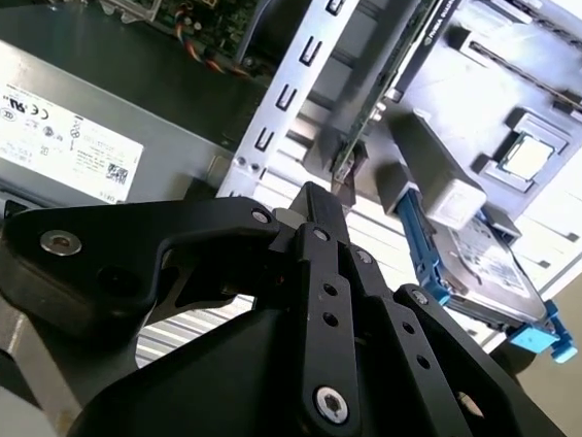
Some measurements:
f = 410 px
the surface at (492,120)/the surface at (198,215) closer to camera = surface at (198,215)
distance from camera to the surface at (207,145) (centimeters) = 20.9
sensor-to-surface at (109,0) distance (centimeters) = 28.2
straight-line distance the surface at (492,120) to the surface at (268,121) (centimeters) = 24.9
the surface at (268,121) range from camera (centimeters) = 18.5
